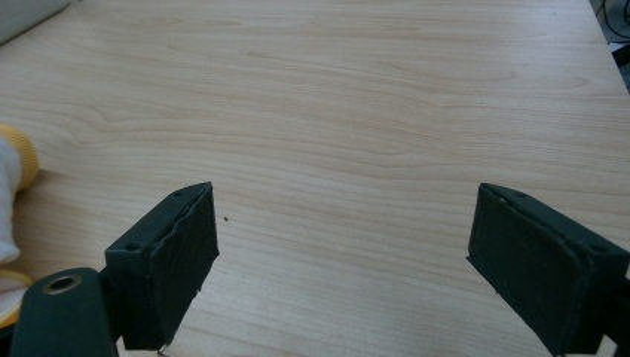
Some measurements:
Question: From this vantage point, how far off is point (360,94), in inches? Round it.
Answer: Its depth is about 9 in.

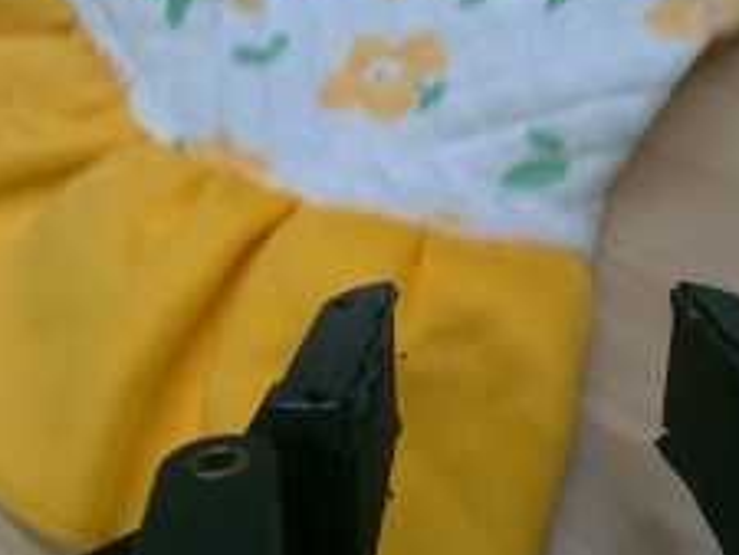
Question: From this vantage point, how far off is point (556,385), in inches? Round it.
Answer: Its depth is about 4 in.

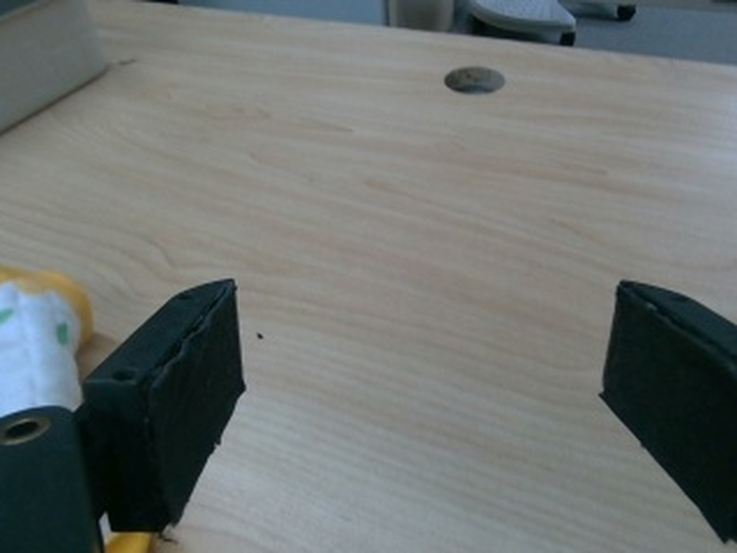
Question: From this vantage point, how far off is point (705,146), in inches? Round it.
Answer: Its depth is about 13 in.

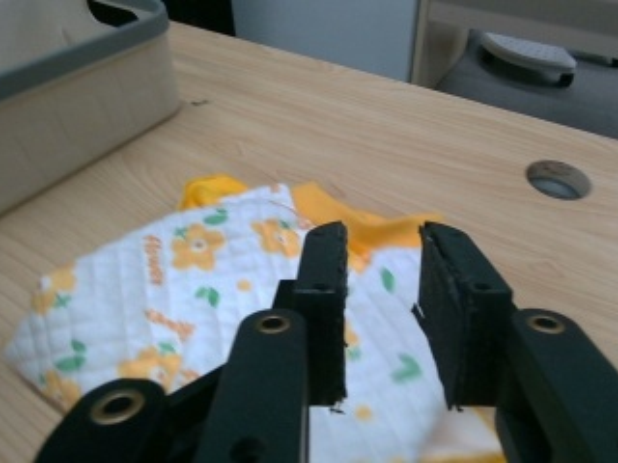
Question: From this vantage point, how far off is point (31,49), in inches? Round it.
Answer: Its depth is about 18 in.

